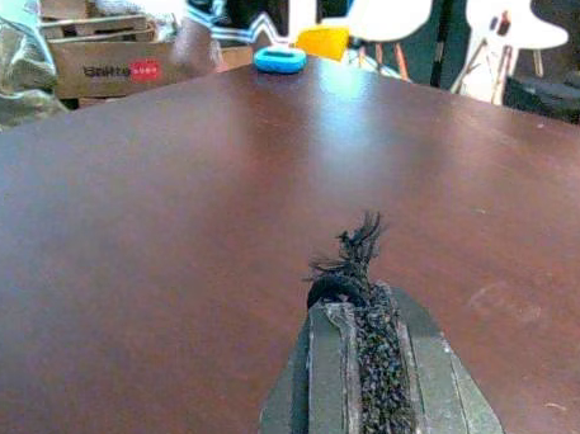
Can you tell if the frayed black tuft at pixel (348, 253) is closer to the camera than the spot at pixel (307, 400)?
no
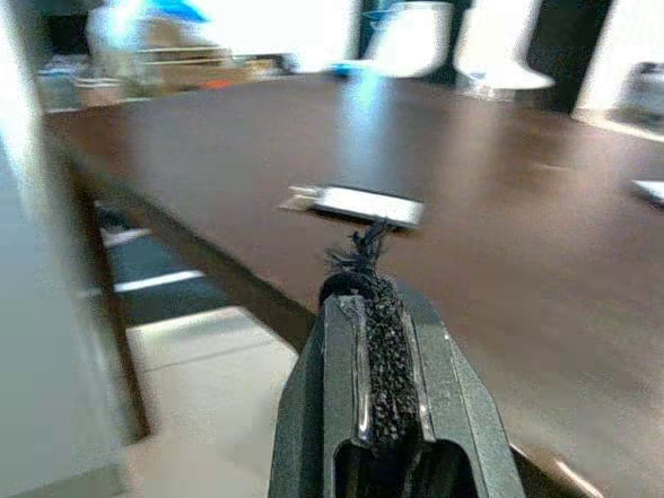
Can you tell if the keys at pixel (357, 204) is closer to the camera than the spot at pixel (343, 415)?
no
